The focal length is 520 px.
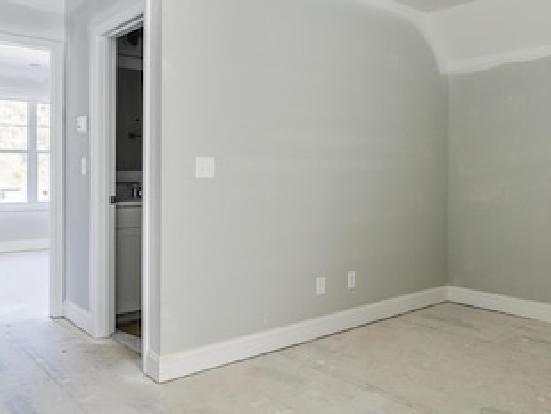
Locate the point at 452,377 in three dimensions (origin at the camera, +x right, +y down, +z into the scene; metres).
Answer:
(0.98, 0.94, 2.89)

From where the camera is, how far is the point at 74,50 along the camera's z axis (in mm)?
3885

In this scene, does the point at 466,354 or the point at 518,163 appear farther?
the point at 518,163

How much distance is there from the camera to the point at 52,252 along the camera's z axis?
13.3 ft

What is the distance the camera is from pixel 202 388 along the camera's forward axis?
2760 millimetres

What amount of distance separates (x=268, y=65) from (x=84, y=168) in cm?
153

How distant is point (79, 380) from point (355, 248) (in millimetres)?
1977

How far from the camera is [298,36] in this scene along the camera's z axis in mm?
3361

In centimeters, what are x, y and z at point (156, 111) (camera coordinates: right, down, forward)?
(-64, -52, 283)

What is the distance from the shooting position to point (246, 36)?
310cm

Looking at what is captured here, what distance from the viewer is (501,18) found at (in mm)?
3835

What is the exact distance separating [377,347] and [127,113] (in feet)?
8.52

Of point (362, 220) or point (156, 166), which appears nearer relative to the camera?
point (156, 166)

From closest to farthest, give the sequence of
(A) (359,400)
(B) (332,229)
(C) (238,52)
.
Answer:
(A) (359,400)
(C) (238,52)
(B) (332,229)

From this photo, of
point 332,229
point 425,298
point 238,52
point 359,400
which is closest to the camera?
point 359,400

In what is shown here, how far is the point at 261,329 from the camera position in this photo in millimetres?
3266

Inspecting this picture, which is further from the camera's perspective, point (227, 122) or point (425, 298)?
point (425, 298)

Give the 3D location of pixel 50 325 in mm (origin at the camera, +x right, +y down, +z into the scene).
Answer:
(-1613, 847, 3882)

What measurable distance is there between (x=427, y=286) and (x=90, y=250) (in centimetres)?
267

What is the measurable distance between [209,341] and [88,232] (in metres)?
1.29

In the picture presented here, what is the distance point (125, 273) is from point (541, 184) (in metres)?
3.21

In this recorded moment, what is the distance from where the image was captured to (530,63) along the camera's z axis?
154 inches

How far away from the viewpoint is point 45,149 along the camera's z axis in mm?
7462
